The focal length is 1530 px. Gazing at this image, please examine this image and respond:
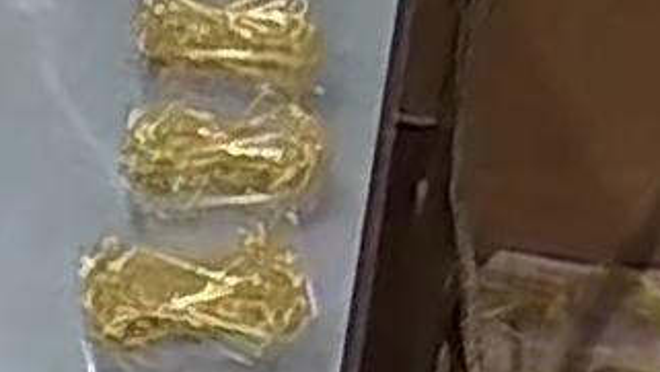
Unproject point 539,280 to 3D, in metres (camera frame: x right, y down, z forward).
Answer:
(0.126, 0.057, 0.933)

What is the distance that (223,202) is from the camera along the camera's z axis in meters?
0.556

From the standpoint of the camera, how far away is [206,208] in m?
0.556

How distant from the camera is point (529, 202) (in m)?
0.955

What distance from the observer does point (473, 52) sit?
2.816 feet

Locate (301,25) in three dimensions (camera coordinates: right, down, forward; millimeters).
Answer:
(-12, -64, 612)

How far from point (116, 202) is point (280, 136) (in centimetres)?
6.5

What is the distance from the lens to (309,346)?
49.7cm

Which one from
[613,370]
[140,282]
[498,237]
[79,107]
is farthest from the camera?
[498,237]

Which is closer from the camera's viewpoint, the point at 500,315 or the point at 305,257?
the point at 305,257

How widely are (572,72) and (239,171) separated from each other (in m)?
0.370

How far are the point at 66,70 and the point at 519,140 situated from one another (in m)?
0.366

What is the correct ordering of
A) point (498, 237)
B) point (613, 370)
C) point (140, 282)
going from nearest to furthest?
point (140, 282)
point (613, 370)
point (498, 237)

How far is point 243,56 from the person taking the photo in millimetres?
612

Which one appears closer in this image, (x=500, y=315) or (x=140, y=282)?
(x=140, y=282)

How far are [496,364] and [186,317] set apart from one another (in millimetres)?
414

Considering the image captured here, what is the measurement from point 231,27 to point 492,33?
0.262m

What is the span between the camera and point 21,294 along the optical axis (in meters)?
0.525

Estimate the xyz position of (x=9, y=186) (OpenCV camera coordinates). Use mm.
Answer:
(-119, 0, 561)

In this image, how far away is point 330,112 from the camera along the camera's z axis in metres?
0.596

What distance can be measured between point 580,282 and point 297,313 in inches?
18.36

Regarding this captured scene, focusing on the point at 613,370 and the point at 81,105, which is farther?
the point at 613,370

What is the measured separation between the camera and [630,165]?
94.4cm
